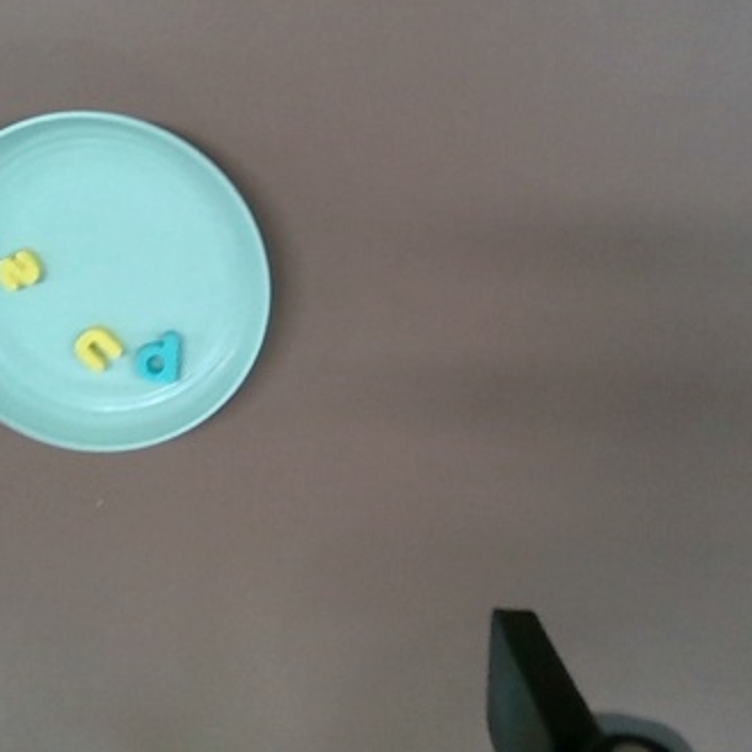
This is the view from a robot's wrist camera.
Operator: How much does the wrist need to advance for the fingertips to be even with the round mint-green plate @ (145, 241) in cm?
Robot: 35.6 centimeters
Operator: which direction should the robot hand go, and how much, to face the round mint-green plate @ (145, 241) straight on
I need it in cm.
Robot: 7.3 centimeters to the left and 5.7 centimeters up
